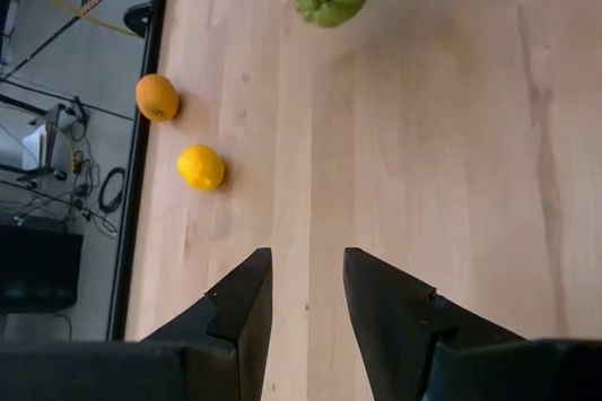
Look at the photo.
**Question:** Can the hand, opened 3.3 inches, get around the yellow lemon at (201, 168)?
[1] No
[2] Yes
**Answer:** 2

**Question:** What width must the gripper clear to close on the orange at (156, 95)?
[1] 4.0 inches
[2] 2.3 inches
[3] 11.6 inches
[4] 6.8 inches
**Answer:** 2

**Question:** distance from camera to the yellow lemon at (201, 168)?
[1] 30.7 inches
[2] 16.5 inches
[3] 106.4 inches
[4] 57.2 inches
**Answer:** 2

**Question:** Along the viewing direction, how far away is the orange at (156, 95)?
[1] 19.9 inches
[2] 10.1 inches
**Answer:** 1

